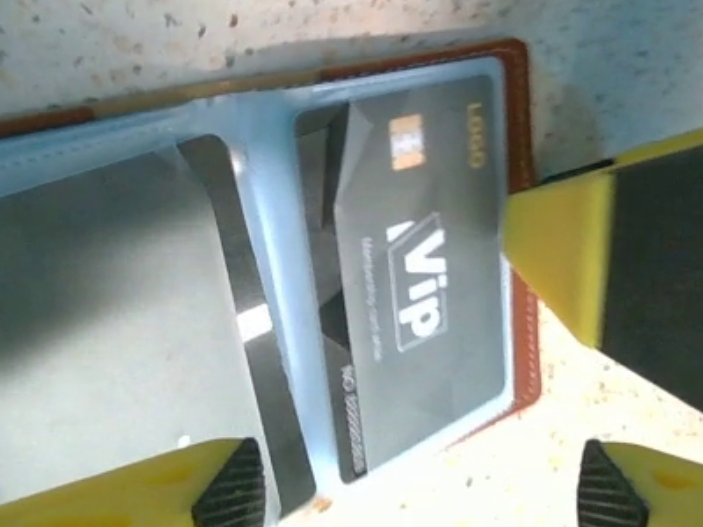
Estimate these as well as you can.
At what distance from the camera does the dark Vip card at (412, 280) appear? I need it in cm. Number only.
15.6

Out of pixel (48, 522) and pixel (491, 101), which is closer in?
pixel (48, 522)

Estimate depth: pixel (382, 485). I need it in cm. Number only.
18.7

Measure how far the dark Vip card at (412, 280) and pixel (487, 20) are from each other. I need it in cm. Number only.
6.6

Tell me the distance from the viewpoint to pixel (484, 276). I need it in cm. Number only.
16.9

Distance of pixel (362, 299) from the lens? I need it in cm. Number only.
15.0

